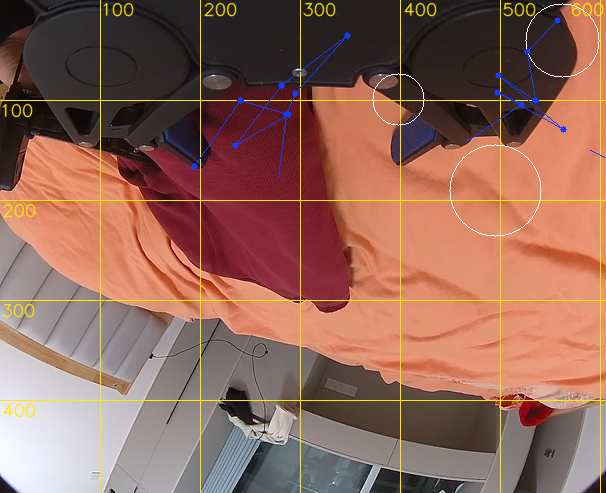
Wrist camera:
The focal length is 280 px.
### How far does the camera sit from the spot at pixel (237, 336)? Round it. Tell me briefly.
Depth: 1.84 meters.

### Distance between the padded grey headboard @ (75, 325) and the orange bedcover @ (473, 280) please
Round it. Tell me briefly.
They're about 1.38 meters apart.

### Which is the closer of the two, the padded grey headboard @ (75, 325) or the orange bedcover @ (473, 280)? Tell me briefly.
The orange bedcover is the nearer one.

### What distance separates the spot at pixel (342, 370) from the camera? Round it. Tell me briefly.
2.08 meters.

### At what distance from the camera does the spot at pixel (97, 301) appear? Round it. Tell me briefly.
Roughly 1.01 meters from the viewpoint.

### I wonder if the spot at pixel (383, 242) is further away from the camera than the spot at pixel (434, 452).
No

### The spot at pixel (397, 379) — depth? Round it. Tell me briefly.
The spot at pixel (397, 379) sits about 1.04 meters away.

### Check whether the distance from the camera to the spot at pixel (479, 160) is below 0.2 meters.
Yes

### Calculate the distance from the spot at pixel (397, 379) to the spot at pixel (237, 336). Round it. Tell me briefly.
I'd say 1.17 meters.

